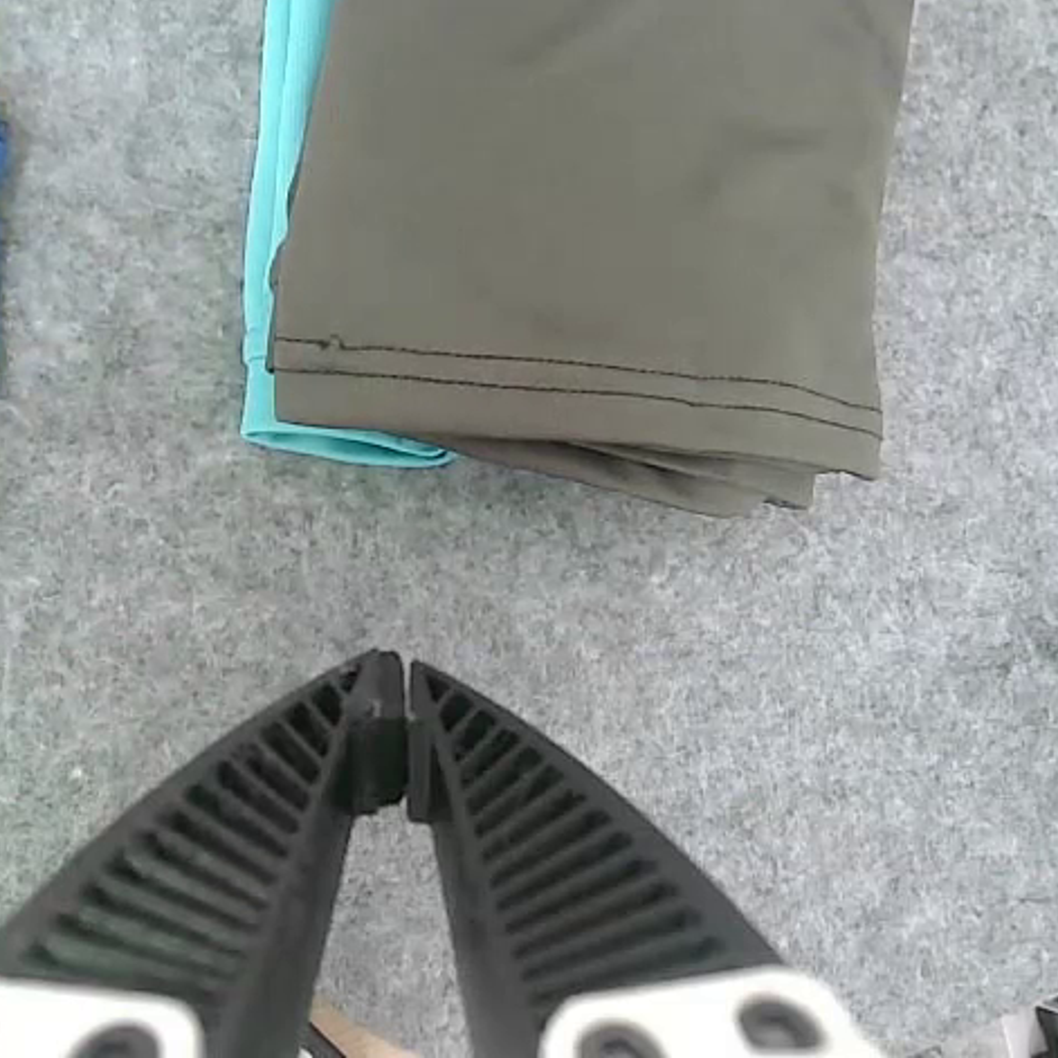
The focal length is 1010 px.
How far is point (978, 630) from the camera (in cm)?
30.8
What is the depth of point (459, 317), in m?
0.225
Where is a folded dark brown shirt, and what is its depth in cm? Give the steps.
Pixel: (591, 183)
Opposite edges: (251, 203), (878, 253)
Apparent span = sqrt((878 - 251)^2 + (253 - 203)^2) = 629 px
Actual span: about 16.1 cm
Distance = focal length * actual span / apparent span = 1010 * 16.1 / 629 = 25.9 cm
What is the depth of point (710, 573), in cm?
28.8
